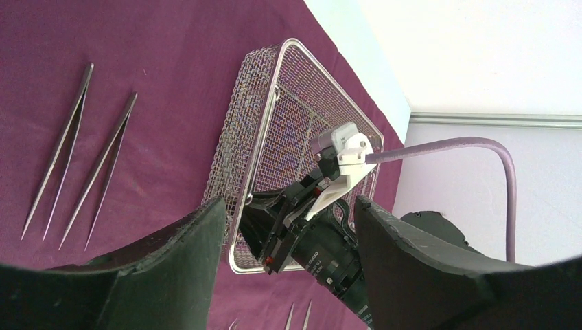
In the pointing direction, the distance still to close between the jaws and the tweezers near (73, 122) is 82 mm.
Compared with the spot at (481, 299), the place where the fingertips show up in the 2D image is higher.
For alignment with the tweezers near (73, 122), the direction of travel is left.
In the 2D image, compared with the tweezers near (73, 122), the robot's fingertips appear lower.
